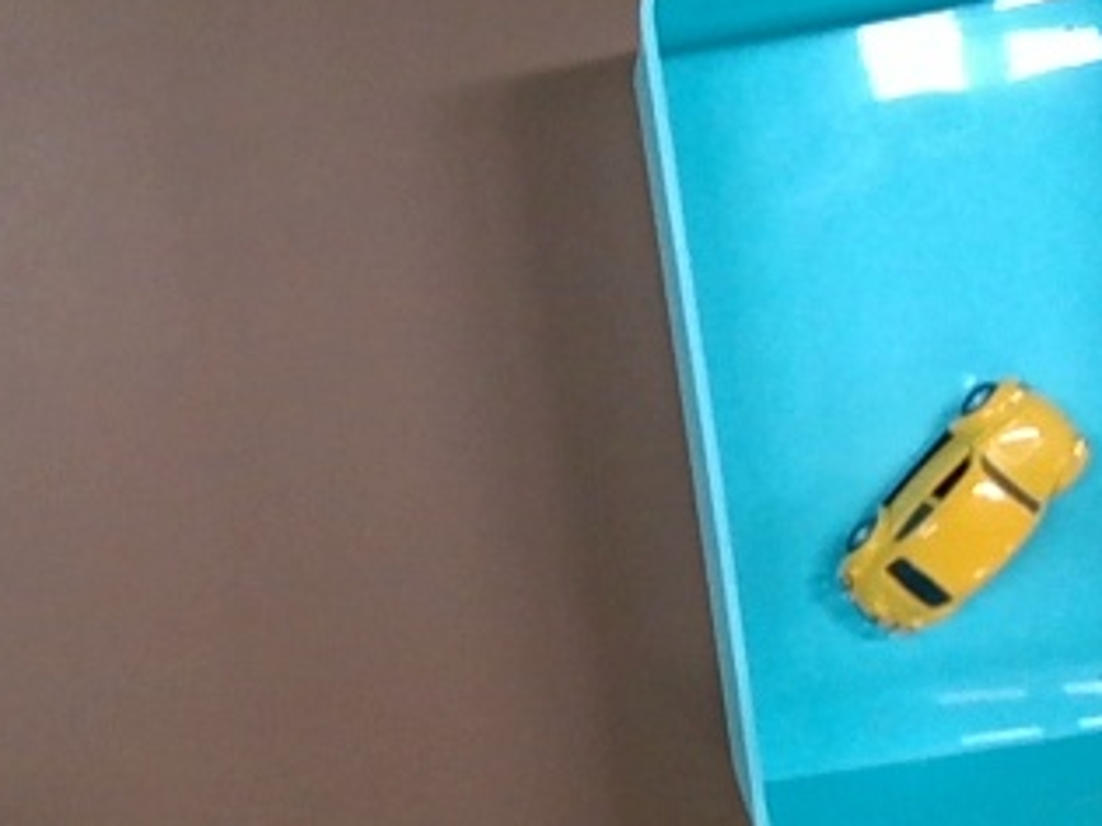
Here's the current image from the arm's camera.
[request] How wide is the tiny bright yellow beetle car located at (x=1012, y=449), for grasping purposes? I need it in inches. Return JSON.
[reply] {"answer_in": 1.9}
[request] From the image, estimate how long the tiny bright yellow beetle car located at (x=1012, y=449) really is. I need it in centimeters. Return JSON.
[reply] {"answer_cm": 10.7}
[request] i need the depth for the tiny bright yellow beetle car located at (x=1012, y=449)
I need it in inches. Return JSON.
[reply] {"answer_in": 20.0}
